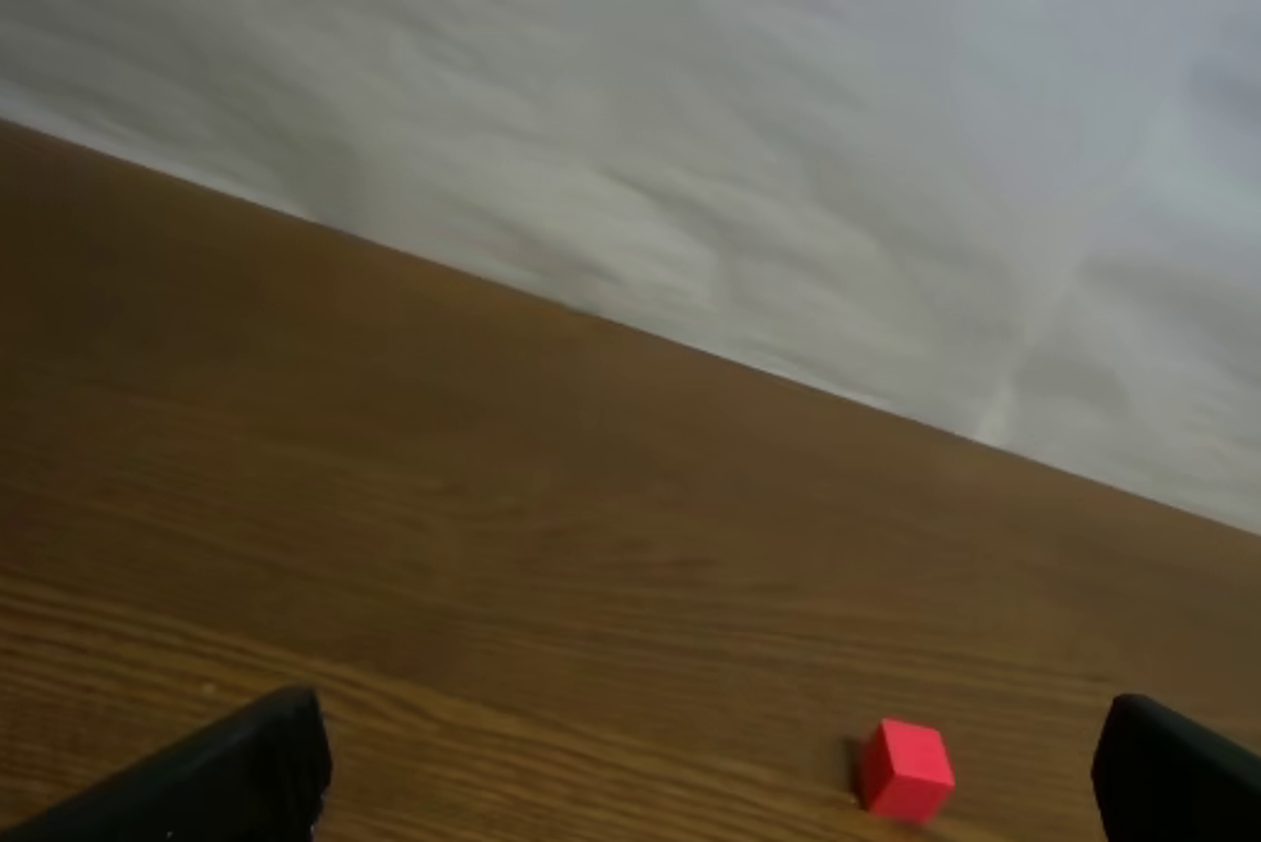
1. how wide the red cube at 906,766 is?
3.9 centimeters
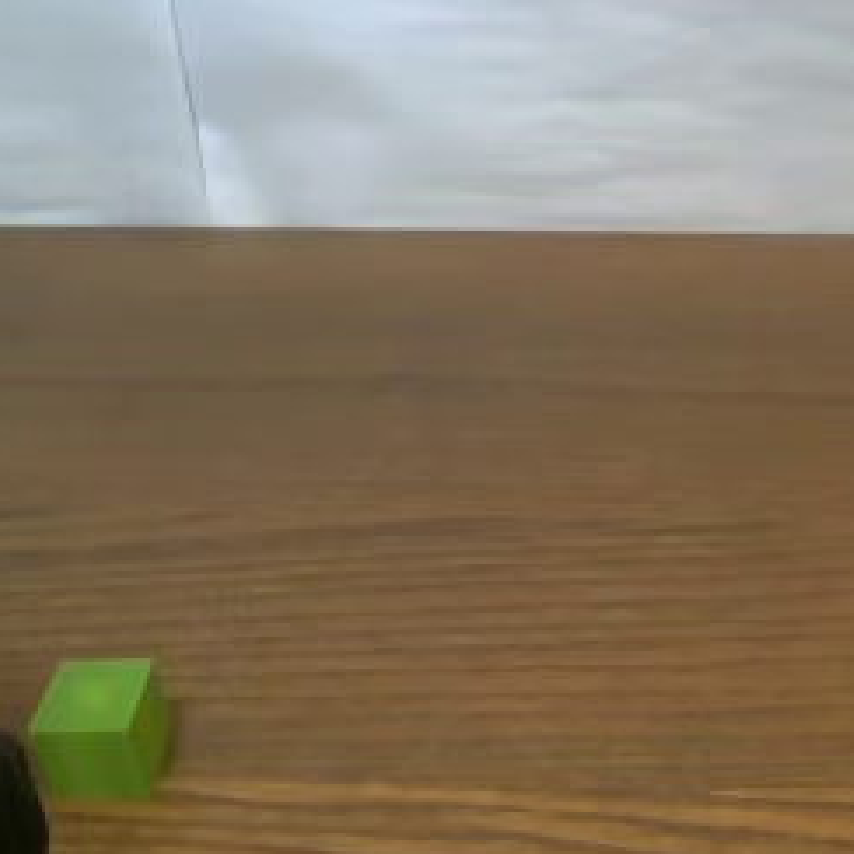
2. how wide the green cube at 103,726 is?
3.5 centimeters
